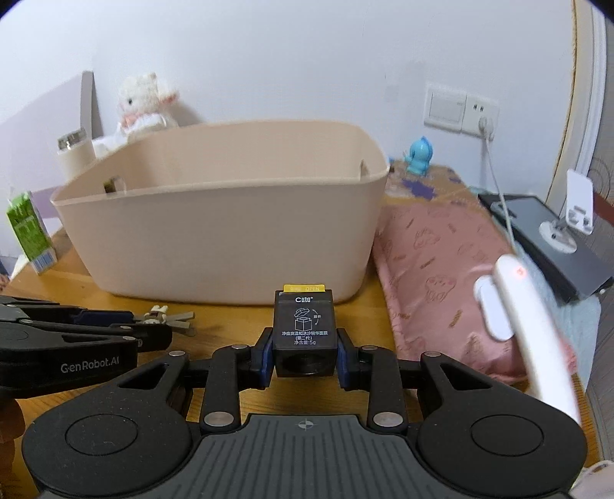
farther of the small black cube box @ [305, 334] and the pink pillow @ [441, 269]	pink pillow
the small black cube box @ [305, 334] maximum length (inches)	1.6
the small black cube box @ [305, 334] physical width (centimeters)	2.8
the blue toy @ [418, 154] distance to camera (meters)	0.466
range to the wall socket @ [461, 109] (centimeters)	45.9
